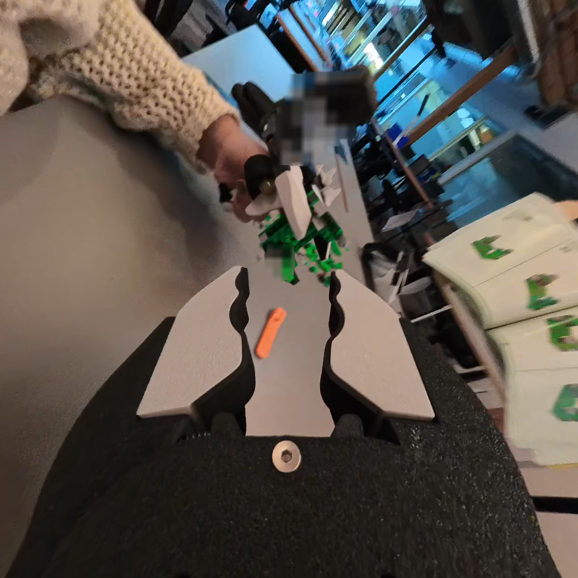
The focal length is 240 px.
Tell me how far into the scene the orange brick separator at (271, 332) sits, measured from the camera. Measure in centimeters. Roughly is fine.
around 30 centimeters

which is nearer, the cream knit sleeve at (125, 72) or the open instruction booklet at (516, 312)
the cream knit sleeve

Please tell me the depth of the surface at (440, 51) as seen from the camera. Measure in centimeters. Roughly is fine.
around 356 centimeters

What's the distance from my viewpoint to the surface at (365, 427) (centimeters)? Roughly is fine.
around 7 centimeters

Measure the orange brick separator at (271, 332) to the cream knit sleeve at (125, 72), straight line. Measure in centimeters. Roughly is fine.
around 32 centimeters

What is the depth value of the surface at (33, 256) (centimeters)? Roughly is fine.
around 17 centimeters

